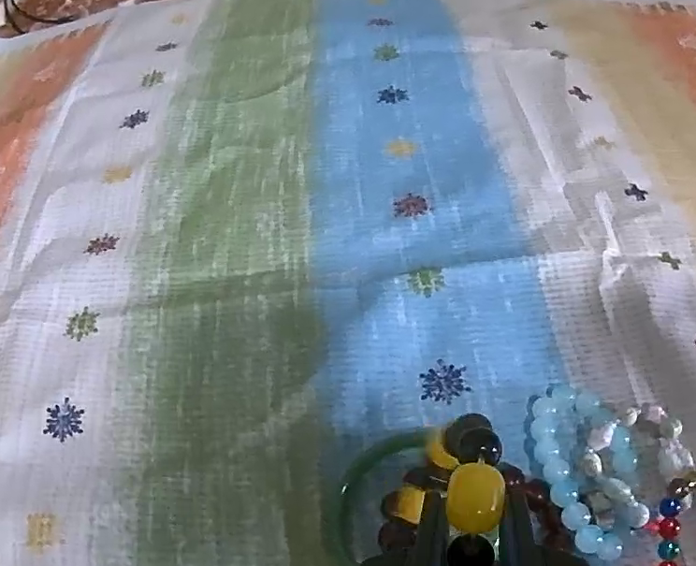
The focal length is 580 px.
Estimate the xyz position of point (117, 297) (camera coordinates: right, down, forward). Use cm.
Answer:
(-13.0, 0.4, 30.4)

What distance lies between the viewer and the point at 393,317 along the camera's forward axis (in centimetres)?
28.2

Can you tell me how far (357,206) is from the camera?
13.15 inches

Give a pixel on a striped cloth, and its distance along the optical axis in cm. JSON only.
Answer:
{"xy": [237, 241], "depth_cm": 32.3}

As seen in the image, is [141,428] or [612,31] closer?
[141,428]

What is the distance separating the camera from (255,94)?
41.2cm

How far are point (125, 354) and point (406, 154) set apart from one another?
206 mm

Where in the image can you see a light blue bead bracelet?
(570, 475)

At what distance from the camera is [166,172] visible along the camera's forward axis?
0.365 metres

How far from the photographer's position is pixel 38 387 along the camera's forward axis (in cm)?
26.9

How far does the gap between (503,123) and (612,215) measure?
0.349 feet

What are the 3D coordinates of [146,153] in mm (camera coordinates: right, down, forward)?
(-142, -92, 378)

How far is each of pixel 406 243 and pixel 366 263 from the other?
0.025 meters

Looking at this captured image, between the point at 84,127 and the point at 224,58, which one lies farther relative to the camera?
the point at 224,58

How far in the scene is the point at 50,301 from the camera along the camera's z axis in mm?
305

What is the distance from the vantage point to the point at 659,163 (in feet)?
1.147

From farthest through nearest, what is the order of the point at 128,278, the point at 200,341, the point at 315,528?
the point at 128,278 → the point at 200,341 → the point at 315,528

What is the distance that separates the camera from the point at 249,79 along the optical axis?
1.401 feet

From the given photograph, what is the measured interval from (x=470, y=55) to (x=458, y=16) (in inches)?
3.19
